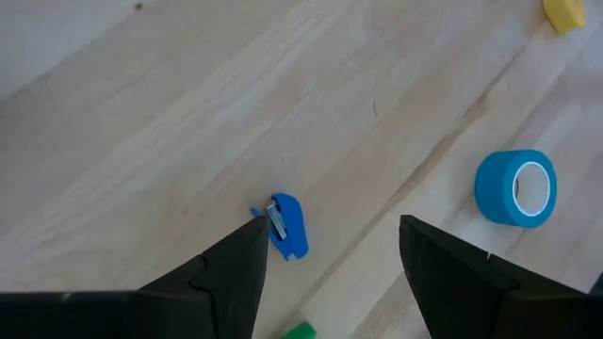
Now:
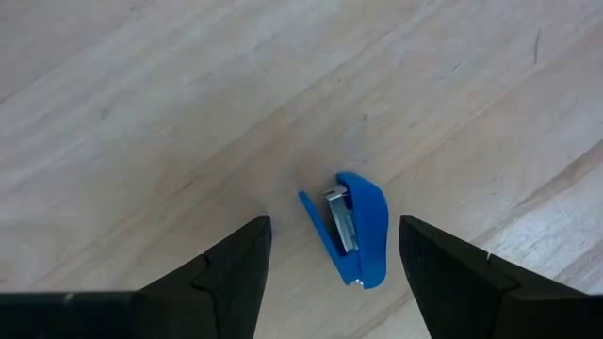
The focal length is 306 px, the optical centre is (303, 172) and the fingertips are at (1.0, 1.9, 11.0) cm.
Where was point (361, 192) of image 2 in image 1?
[285, 202]
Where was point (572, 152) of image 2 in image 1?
[414, 162]
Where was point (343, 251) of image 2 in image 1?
[280, 238]
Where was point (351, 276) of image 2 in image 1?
[288, 252]
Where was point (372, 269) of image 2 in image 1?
[299, 246]
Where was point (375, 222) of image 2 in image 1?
[296, 219]
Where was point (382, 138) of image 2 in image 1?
[295, 170]
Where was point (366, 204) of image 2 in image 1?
[289, 209]
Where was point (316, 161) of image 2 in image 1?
[259, 188]
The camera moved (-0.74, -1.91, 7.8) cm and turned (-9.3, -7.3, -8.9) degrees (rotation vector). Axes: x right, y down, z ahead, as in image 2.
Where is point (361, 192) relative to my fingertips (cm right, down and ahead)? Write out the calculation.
In image 1: (285, 202)
Lens distortion: small
With the camera's turn undone = (285, 202) rotated by (9.3, 7.3, 8.9) degrees = (323, 152)
Disparity in y = 152 - 192 = -40 px
Pixels from centre = 152 - 172 = -20 px
Depth = (focal length × move down - pixels from centre × move ahead) / disparity = (306 × (-1.91) - (-20) × 7.8) / (-40) = (-584.46 - (-156)) / (-40) = -428.46 / (-40) = 10.7 cm
Right of the camera = (x - centre x) × depth / focal length = (361 - 303) × 10.7 / 306 = 2.0 cm
Down from the camera = (y - centre y) × depth / focal length = (192 - 172) × 10.7 / 306 = 0.7 cm
Offset = (right, down, depth) - fingertips = (2.0, 0.7, 10.7) - (1.0, 1.9, 11.0) = (1.0, -1.2, -0.3) cm
Would the fingertips close on that exact spot? maybe
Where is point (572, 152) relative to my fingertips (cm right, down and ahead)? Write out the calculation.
In image 1: (414, 162)
Lens distortion: small
With the camera's turn undone = (414, 162) rotated by (9.3, 7.3, 8.9) degrees = (467, 132)
Disparity in x = 467 - 572 = -105 px
Pixels from centre = 467 - 303 = 164 px
Depth = (focal length × move right - pixels from centre × move ahead) / disparity = (306 × (-0.74) - 164 × 7.8) / (-105) = (-226.44 - 1279.2) / (-105) = -1505.64 / (-105) = 14.3 cm
Right of the camera ≈ 12.7 cm
Down from the camera ≈ -1.0 cm
Offset = (right, down, depth) - fingertips = (12.7, -1.0, 14.3) - (1.0, 1.9, 11.0) = (11.7, -2.9, 3.3) cm
Would the fingertips close on that exact spot? no
